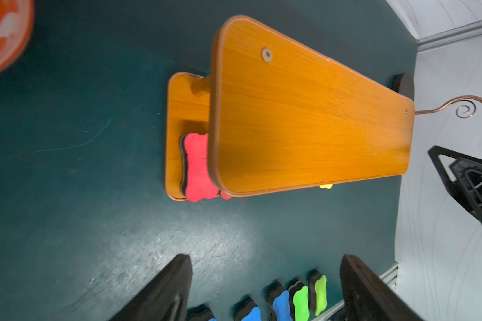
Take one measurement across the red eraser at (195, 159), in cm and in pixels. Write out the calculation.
Physical size ≈ 6.9 cm
Edges: (190, 133), (203, 198)
Size in pixels = sqrt((203 - 190)^2 + (198 - 133)^2) = 66 px
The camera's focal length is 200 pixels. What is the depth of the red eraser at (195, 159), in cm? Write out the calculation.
Depth = focal length * physical size / size in pixels = 200 * 6.9 / 66 = 20.9 cm
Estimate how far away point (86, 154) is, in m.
0.179
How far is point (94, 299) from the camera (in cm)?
19.2
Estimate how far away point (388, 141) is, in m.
0.232
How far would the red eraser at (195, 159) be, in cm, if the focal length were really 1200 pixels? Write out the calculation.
Depth = focal length * physical size / size in pixels = 1200 * 6.9 / 66 = 125.5 cm
